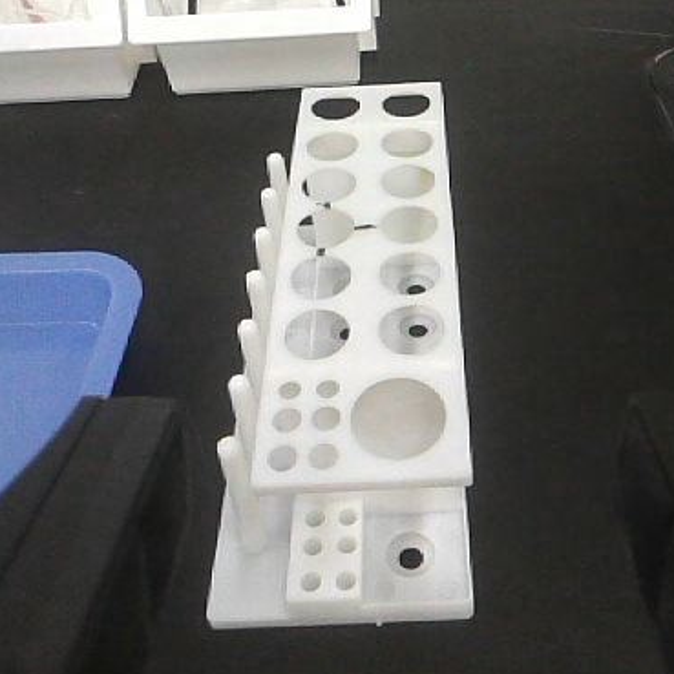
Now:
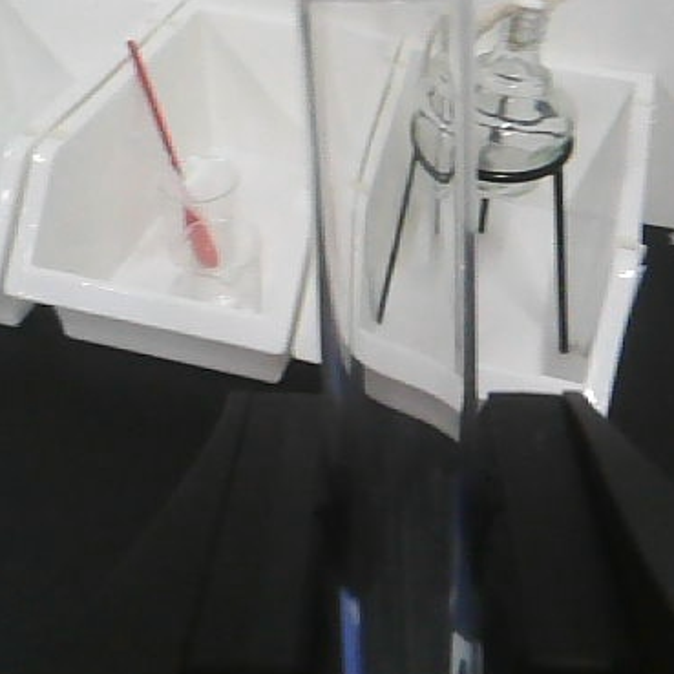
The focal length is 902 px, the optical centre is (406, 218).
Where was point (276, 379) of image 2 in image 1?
[129, 91]
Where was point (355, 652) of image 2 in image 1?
out of view
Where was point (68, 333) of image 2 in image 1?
out of view
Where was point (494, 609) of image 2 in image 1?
on the gripper
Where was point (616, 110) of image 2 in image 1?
out of view
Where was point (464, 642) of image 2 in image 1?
out of view
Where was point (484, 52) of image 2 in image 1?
out of view
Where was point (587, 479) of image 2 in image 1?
on the gripper
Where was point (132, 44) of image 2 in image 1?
out of view
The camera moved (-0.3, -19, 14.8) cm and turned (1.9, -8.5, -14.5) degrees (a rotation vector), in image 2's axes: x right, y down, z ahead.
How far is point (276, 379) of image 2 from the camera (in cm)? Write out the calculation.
Match in image 1: (129, 91)
Lens distortion: small
Corrected for the turn = (129, 91) rotated by (-1.9, 8.5, 14.5) degrees = (305, 78)
Shift in y = 78 - 379 = -301 px
Pixels from centre = 78 - 218 = -140 px
Depth = (focal length * move down - pixels from centre * move ahead) / shift = (902 * (-19) - (-140) * 14.8) / (-301) = (-17138 - (-2072)) / (-301) = -15066 / (-301) = 50.1 cm
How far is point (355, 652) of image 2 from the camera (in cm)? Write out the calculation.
Match in image 1: out of view, so can't triangulate
Estimated depth: about 10.0 cm
